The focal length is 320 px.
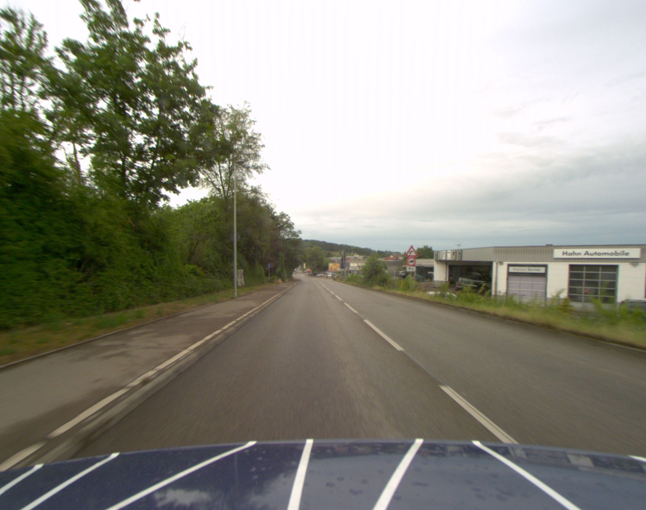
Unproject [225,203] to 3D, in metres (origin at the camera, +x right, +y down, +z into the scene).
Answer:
(-7.37, -3.82, 24.28)

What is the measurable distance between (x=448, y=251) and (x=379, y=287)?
2206 cm

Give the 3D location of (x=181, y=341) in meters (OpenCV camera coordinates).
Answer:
(-3.34, 2.04, 7.35)

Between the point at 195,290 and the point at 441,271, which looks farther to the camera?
the point at 441,271

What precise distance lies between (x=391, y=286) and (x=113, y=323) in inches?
813

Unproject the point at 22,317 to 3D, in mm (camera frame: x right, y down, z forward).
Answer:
(-6761, 1412, 6921)

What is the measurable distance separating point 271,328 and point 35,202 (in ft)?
22.2

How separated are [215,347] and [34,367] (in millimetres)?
3049

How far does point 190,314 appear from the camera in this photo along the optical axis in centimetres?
1186

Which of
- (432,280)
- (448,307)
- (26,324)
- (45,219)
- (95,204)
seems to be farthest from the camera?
(432,280)

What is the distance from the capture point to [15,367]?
191 inches

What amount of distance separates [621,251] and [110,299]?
34.5 m

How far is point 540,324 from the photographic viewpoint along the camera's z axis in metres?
8.16

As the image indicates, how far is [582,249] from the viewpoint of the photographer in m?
27.9

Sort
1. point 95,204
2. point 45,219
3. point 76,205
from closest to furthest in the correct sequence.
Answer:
point 45,219
point 76,205
point 95,204

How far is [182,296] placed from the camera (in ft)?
51.8

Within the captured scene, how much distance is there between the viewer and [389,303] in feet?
55.8

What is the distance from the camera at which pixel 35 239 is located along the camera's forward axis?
24.3 feet

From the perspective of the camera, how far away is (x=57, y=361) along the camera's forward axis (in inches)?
215

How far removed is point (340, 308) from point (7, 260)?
11.2m

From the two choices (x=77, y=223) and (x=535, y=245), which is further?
(x=535, y=245)

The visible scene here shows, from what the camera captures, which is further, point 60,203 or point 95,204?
point 95,204

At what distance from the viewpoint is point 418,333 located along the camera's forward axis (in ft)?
27.8
